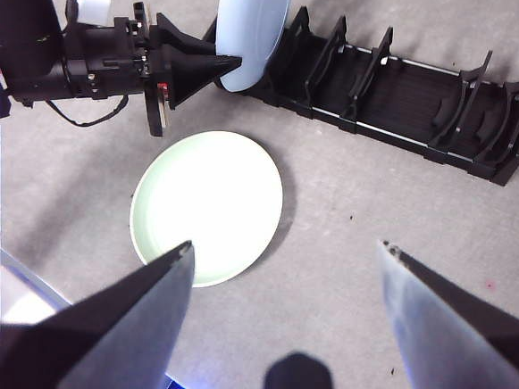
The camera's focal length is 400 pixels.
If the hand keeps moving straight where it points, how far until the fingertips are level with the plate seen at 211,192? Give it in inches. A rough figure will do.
About 14 inches
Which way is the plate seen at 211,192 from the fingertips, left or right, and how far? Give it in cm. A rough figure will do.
11 centimeters left
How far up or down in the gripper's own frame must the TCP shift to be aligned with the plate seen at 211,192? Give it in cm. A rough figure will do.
14 centimeters down
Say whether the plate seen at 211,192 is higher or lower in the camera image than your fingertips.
Higher
